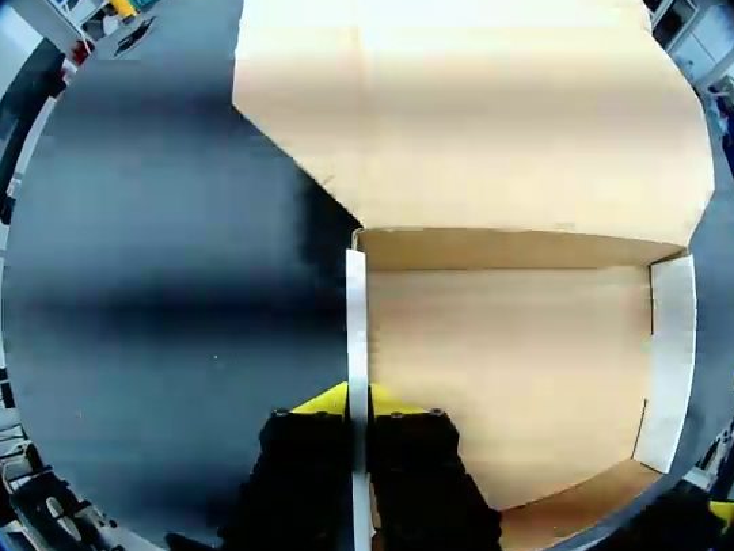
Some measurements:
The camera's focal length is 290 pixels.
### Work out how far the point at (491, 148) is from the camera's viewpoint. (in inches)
5.2 inches.

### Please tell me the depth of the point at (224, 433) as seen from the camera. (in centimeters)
11.6 centimeters.

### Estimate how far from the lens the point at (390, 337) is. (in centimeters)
11.9 centimeters.

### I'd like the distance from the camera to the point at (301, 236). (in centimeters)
12.8 centimeters.

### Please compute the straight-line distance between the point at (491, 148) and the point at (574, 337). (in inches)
4.1 inches.

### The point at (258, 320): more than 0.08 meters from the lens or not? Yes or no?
Yes.

